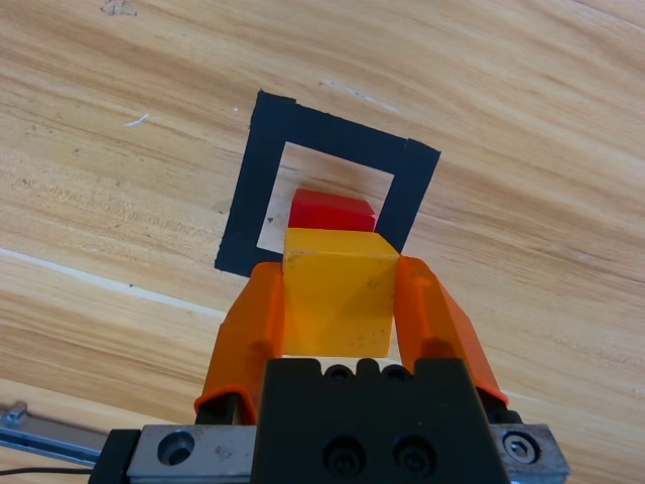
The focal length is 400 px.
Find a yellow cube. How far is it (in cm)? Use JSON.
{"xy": [339, 272], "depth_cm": 13.8}
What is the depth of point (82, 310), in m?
0.243
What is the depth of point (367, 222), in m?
0.186
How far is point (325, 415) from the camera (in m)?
0.070
